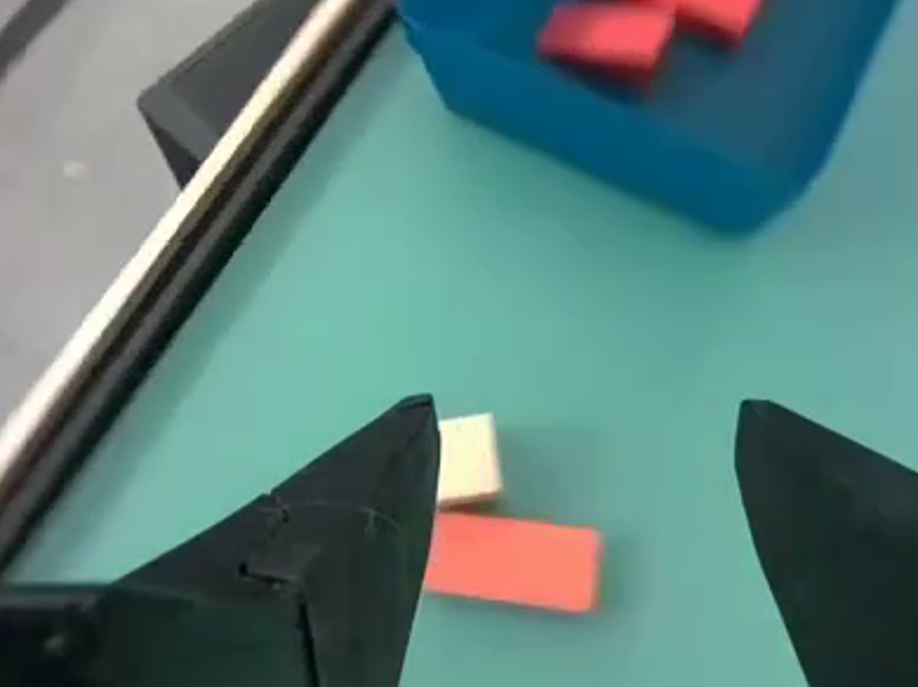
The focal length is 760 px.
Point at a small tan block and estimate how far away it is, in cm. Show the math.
Location: (464, 462)
Edges: (462, 418), (472, 504)
Size in the image = sqrt((472 - 462)^2 + (504 - 418)^2) = 87 px
Real size ≈ 3.2 cm
Distance from the camera = focal length * real size / size in the image = 760 * 3.2 / 87 = 28.0 cm
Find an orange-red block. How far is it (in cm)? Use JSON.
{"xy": [514, 568], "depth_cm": 28.3}
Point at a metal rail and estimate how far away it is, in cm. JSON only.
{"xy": [187, 269], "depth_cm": 33.4}
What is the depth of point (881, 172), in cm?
36.0
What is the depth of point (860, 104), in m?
0.374
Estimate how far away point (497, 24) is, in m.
0.393
